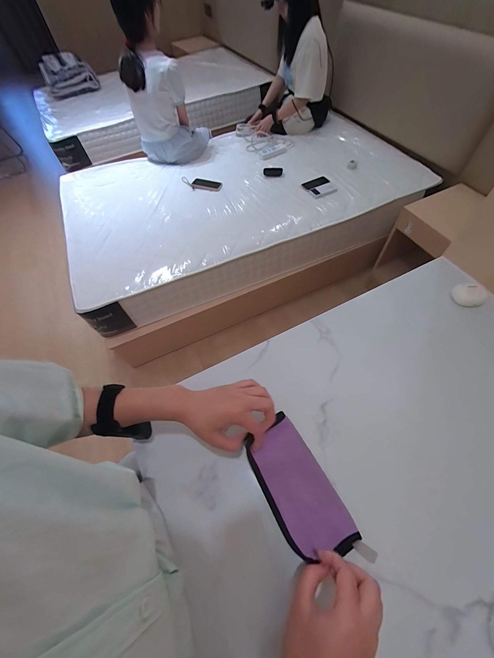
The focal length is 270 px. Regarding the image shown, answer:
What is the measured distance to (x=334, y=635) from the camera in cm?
24.7

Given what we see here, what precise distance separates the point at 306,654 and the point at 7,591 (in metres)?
0.260

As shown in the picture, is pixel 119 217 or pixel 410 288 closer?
pixel 410 288

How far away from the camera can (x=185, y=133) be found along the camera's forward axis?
4.979ft

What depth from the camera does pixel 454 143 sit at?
55.78 inches

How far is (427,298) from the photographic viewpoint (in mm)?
570

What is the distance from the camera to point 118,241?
1.349 m

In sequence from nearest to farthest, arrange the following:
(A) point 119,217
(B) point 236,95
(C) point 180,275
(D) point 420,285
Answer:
(D) point 420,285 → (C) point 180,275 → (A) point 119,217 → (B) point 236,95

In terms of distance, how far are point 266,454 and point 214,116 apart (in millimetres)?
2626

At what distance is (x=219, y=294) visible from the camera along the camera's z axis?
1.360m

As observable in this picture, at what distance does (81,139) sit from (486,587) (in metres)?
2.716

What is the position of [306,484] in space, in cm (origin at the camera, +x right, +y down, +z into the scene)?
(9.0, 23.5, 40.3)

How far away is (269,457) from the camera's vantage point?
0.419 meters

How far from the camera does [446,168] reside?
146.9 cm

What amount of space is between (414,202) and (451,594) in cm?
150.1

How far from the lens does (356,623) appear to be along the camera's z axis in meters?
0.251

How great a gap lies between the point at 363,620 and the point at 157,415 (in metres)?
0.311

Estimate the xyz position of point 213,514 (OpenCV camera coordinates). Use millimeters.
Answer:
(-50, 273, 392)

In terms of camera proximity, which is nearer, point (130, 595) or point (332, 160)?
point (130, 595)

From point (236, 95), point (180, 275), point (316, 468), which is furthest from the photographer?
point (236, 95)

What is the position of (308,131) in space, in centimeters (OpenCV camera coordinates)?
(38.2, -123.8, 166.2)

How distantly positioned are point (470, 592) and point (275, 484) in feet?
0.883

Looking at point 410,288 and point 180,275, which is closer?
point 410,288
